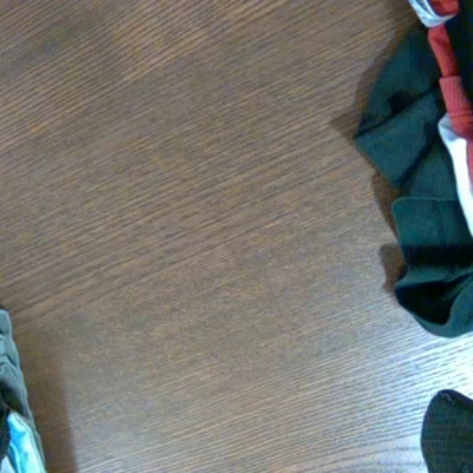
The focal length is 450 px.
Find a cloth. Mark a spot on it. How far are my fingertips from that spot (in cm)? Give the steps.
Where the fingertips would meet: pixel (213, 412), depth ≈ 9.5 cm
Cloth: pixel (444, 288), depth ≈ 24.0 cm
Ahead = object depth - fingertip depth = 24.0 - 9.5 = 14.5 cm
Right of the fingertips ≈ 12.4 cm
Down from the fingertips ≈ -1.3 cm
Straight-line distance = sqrt(ahead^2 + right^2 + down^2) = sqrt(14.5^2 + 12.4^2 + (-1.3)^2) = 19.1 cm
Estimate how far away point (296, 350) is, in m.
0.267
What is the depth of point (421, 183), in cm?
23.3
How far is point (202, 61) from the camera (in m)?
0.248
